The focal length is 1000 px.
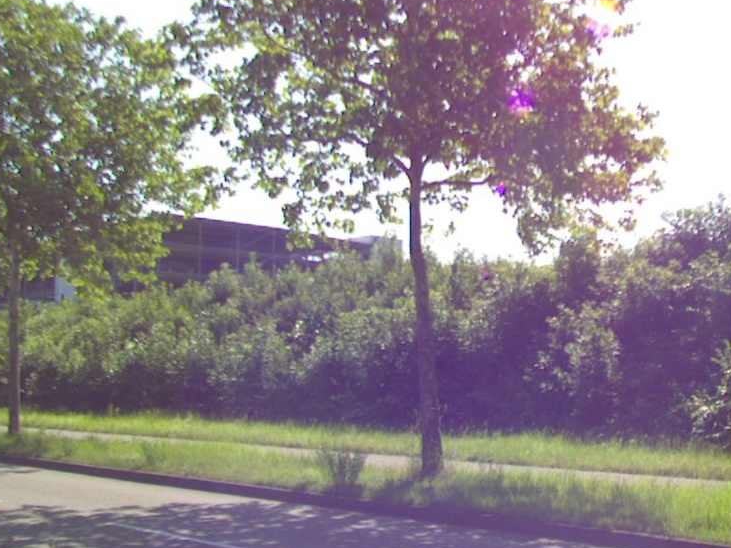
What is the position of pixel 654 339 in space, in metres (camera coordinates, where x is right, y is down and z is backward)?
(7.99, 1.73, -26.89)

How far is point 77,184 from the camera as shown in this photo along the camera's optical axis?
24342mm

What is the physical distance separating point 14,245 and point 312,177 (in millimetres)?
9556

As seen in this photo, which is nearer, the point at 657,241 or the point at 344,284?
the point at 657,241

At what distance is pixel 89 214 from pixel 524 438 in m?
12.1

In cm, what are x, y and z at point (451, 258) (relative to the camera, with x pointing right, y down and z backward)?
(308, -53, -3560)

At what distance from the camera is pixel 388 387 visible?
1213 inches

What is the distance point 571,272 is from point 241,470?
58.9 feet

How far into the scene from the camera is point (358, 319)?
32382 millimetres

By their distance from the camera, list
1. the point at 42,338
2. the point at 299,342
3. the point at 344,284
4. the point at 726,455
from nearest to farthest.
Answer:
1. the point at 726,455
2. the point at 299,342
3. the point at 344,284
4. the point at 42,338

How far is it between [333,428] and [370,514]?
1819 cm

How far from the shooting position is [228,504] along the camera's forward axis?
14.0 meters

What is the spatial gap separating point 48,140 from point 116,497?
12480 millimetres

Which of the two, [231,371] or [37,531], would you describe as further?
[231,371]

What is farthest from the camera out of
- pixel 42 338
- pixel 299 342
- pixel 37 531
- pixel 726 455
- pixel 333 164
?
pixel 42 338

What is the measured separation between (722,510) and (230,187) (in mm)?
10756

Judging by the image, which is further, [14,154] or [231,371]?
[231,371]

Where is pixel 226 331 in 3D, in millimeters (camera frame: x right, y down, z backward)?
(-5923, 2440, -43617)

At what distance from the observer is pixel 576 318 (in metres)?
29.6

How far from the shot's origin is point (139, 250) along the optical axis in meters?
27.7

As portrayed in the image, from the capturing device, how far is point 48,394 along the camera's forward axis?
4779 centimetres

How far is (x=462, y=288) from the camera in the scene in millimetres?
32427

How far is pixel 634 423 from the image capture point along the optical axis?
2419cm
